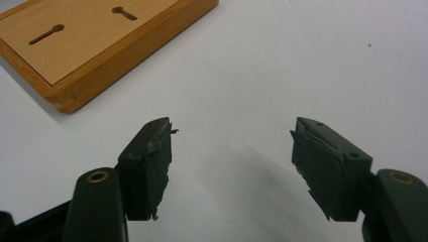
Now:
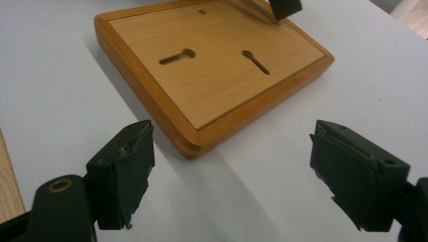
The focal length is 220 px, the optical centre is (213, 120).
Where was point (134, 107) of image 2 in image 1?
[27, 89]
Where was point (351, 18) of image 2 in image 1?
out of view
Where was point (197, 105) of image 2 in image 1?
[57, 66]
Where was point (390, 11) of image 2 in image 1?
out of view
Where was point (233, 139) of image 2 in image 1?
[115, 88]
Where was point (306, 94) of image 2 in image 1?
[198, 27]
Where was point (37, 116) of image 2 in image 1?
out of view
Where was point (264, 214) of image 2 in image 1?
hidden
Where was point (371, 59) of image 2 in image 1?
out of view
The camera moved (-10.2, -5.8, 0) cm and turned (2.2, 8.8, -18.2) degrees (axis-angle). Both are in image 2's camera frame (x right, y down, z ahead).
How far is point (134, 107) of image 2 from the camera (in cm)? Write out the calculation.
In image 1: (27, 89)
Lens distortion: small
With the camera's turn undone = (27, 89) rotated by (-2.2, -8.8, 18.2) degrees = (-15, 23)
Parallax in x = -15 - 134 = -149 px
Pixels from centre = -15 - 213 = -228 px
Depth = (focal length · move right - pixels from centre · move ahead) / parallax = (220 · (-10.2) - (-228) · 0) / (-149) = (-2244 - 0) / (-149) = -2244 / (-149) = 15.1 cm
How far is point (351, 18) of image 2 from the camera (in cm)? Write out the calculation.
In image 1: out of view, so can't triangulate
Estimated depth ≈ 31.6 cm
